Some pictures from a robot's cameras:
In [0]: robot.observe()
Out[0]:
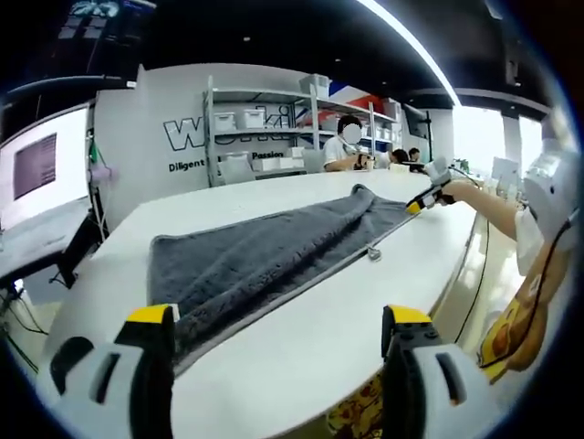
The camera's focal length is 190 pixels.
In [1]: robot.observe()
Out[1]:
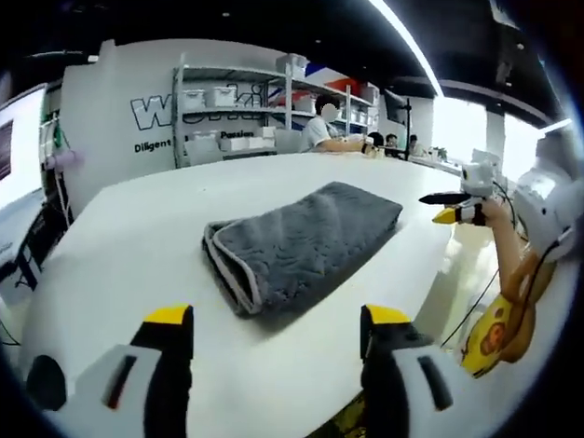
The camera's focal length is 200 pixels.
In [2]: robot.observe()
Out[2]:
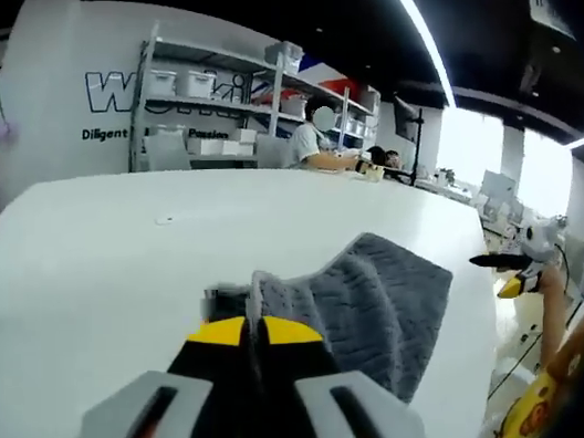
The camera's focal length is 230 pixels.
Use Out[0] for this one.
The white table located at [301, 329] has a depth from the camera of 18.2 centimetres.
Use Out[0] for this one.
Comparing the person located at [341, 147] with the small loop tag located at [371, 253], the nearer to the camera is the small loop tag.
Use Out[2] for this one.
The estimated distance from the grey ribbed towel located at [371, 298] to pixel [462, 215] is 115.2 centimetres.
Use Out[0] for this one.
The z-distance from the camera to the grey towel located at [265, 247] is 33.0 centimetres.
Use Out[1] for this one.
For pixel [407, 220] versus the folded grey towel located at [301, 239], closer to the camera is the folded grey towel located at [301, 239].
